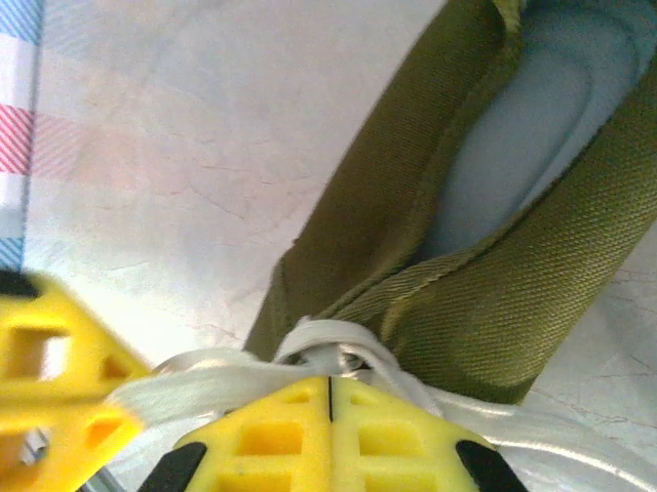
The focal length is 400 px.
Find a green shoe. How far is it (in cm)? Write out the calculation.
Location: (489, 197)
Endpoints: (366, 123), (612, 274)
Size in pixels = sqrt((612 - 366)^2 + (274 - 123)^2) = 289 px
Actual size: about 7.9 cm
Distance = focal length * actual size / size in pixels = 400 * 7.9 / 289 = 10.9 cm
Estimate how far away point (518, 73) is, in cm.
11.5
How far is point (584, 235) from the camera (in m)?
0.083
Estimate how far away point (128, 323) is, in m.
0.313
